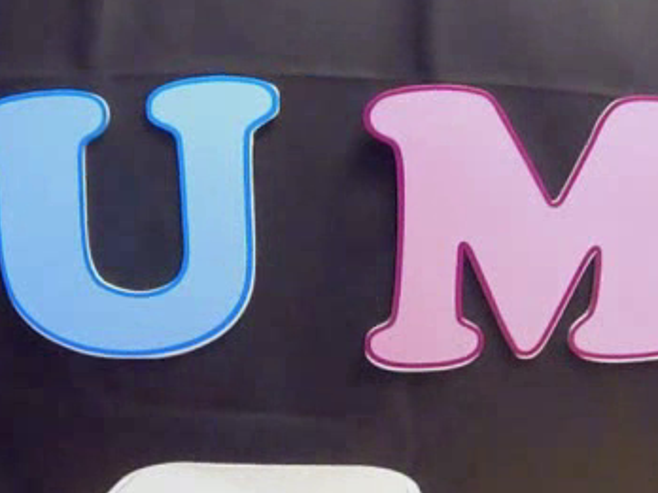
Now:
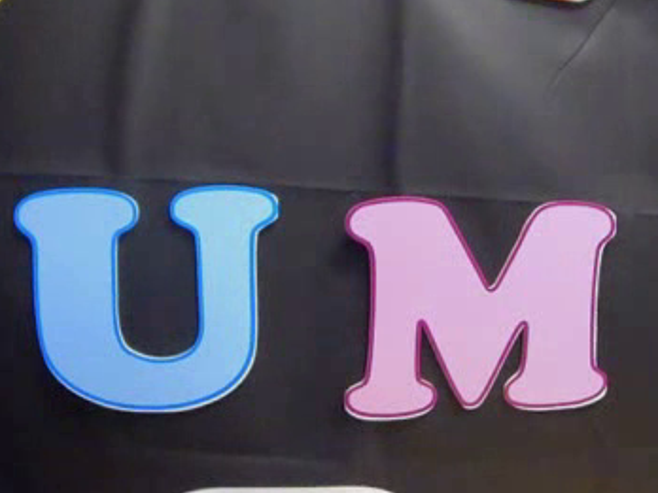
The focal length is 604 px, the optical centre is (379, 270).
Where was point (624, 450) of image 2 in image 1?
out of view
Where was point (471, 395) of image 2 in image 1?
[527, 341]
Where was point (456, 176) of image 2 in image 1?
[507, 62]
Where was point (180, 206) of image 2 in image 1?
[159, 104]
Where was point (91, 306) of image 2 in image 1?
[58, 230]
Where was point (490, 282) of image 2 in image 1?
[553, 195]
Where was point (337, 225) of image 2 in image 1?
[355, 121]
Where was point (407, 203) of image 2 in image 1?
[444, 92]
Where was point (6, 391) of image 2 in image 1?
out of view
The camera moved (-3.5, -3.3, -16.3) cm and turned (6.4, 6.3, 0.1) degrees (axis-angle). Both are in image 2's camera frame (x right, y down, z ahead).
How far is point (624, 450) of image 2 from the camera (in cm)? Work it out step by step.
Same point in image 1: out of view, so can't triangulate
Estimated depth ≈ 81.1 cm
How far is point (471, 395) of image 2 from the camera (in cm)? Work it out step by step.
Same point in image 1: (527, 341)
Lens distortion: too large to triangulate
Estimated depth ≈ 76.1 cm
